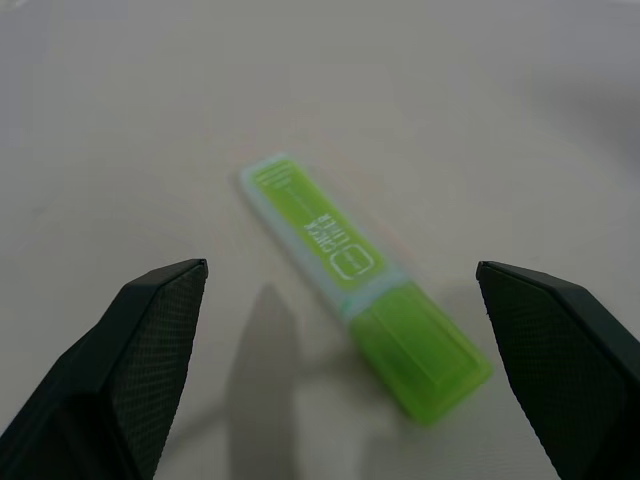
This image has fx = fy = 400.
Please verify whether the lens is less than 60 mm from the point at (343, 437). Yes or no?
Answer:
no
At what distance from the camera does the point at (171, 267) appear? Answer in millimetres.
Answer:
92
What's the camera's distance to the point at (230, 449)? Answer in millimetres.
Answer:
111
